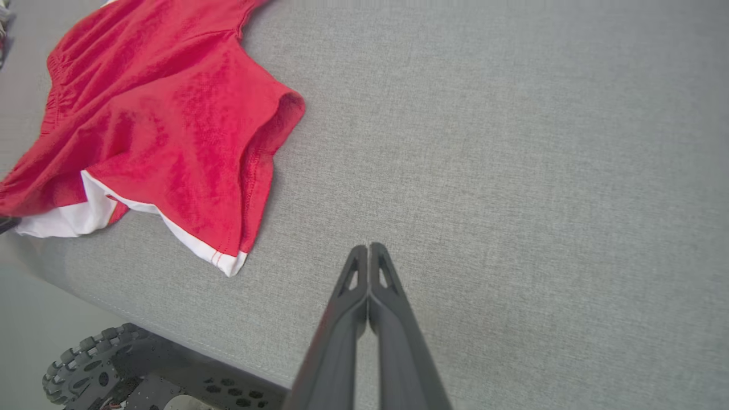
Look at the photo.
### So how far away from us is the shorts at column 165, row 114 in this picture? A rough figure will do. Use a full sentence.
The shorts at column 165, row 114 are at a depth of 22 centimetres.

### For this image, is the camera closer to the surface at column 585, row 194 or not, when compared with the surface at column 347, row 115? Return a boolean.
True

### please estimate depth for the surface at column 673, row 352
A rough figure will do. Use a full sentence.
The camera sees the surface at column 673, row 352 at a depth of 13 centimetres.

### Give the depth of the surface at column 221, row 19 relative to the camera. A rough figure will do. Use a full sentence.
Measured from the camera, the surface at column 221, row 19 is 25 centimetres away.

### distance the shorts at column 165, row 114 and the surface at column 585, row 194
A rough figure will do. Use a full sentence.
The 3D distance between the shorts at column 165, row 114 and the surface at column 585, row 194 comes to 30 centimetres.

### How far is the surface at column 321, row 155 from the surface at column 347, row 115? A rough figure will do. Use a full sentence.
Going straight from the surface at column 321, row 155 to the surface at column 347, row 115 covers 3 centimetres.

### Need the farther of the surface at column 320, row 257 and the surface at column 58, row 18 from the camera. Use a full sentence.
Of the surface at column 320, row 257 and the surface at column 58, row 18, the one farther from the camera is the surface at column 58, row 18.

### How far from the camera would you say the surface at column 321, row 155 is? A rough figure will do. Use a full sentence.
The surface at column 321, row 155 is at a depth of 20 centimetres.

